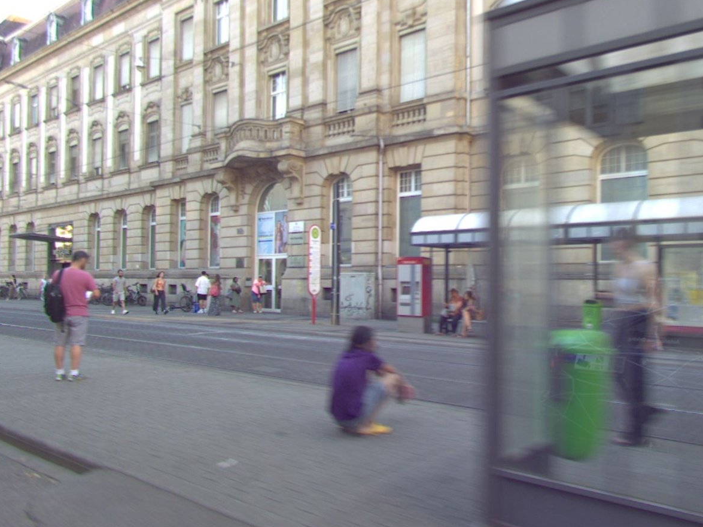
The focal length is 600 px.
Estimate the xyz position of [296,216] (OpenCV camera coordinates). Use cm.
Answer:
(-219, -189, 2484)

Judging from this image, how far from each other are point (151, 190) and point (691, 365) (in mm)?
30262

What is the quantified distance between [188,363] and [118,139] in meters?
30.8

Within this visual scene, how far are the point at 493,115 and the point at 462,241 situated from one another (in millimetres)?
10947

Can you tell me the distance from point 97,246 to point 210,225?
1412cm

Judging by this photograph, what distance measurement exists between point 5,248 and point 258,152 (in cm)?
3408

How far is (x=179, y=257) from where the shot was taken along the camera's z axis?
32.3 metres

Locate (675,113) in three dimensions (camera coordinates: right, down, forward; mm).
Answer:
(2126, -958, 3719)

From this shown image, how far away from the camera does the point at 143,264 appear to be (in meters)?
35.6

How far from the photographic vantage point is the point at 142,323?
21908 mm

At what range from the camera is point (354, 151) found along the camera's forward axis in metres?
22.4

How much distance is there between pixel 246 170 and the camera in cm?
2706

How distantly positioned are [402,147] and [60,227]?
101 ft

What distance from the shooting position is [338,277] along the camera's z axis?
19.3 meters

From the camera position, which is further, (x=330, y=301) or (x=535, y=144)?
(x=330, y=301)

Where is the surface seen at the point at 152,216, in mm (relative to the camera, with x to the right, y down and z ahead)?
(-11275, -2607, 35759)

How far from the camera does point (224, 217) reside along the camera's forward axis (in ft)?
92.9

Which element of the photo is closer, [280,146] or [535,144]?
[535,144]

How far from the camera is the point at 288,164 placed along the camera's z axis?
23.9m

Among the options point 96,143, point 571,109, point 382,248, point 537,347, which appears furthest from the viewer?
point 96,143

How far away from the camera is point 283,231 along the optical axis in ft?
85.6

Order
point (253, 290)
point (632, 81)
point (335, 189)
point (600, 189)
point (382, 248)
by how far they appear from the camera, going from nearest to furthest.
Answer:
1. point (632, 81)
2. point (600, 189)
3. point (382, 248)
4. point (335, 189)
5. point (253, 290)

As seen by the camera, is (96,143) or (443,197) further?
(96,143)
